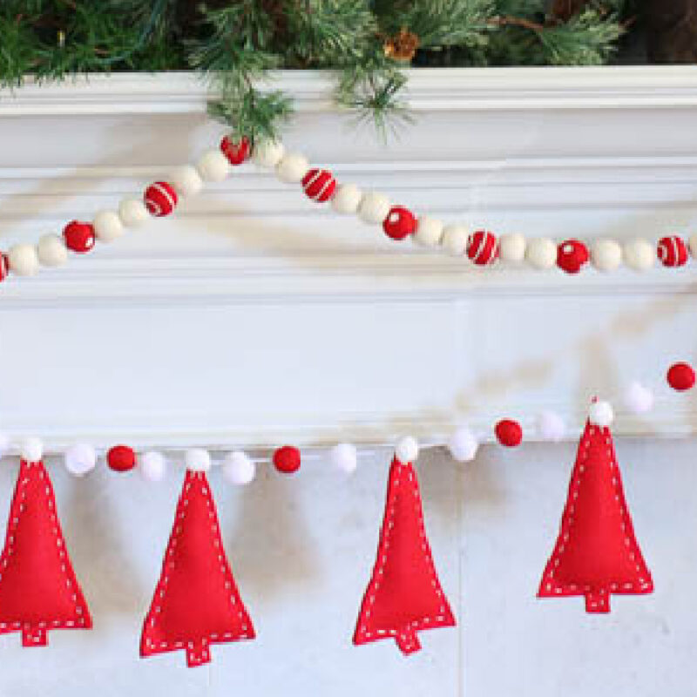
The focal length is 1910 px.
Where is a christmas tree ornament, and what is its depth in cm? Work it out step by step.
Pixel: (402, 570)
Opposite edges: (402, 652), (405, 439)
Size in pixels = √((405 − 402)² + (652 − 439)²) = 213 px
Physical size ≈ 15.3 cm
Depth = focal length × physical size ÷ size in pixels = 1910 × 15.3 ÷ 213 = 137.2 cm
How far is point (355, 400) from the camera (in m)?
1.380
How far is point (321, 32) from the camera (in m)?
1.201
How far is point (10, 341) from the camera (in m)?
1.344
